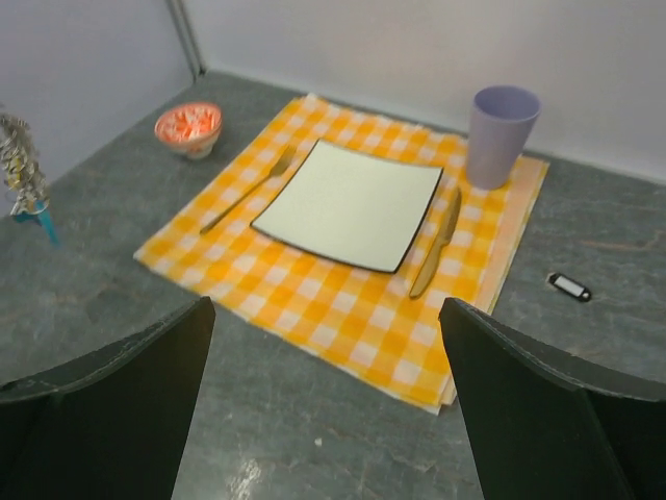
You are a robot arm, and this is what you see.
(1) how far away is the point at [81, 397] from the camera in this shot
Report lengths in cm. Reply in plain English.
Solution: From where the picture was taken, the point at [81, 397] is about 7 centimeters away.
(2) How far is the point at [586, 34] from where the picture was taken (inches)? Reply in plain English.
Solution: The depth of the point at [586, 34] is 21 inches.
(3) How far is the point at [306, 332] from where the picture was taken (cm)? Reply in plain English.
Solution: The camera sees the point at [306, 332] at a depth of 47 centimeters.
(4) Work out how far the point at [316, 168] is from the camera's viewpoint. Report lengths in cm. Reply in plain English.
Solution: The camera is separated from the point at [316, 168] by 64 centimeters.
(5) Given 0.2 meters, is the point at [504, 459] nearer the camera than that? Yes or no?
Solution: yes
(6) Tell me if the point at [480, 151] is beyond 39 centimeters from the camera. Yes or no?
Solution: yes
